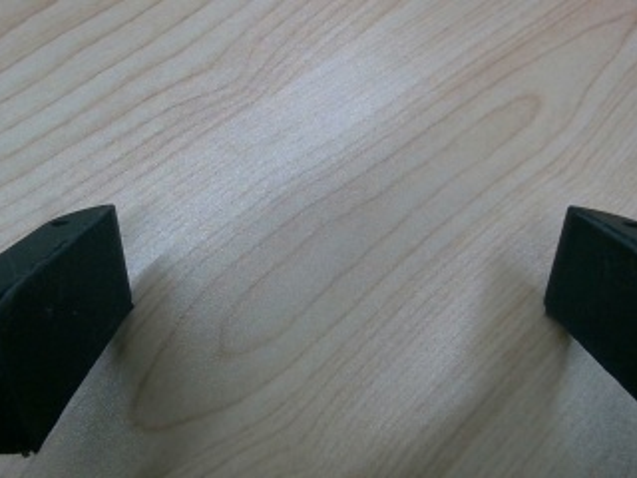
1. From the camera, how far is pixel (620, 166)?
Estimated at 11.1cm.
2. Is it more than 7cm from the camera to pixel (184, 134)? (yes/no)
Yes
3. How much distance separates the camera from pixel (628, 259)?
6.8cm or so.
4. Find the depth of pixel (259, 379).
Close to 8.9cm.
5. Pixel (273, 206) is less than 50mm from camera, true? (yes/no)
No
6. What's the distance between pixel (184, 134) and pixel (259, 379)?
They're about 6.4cm apart.
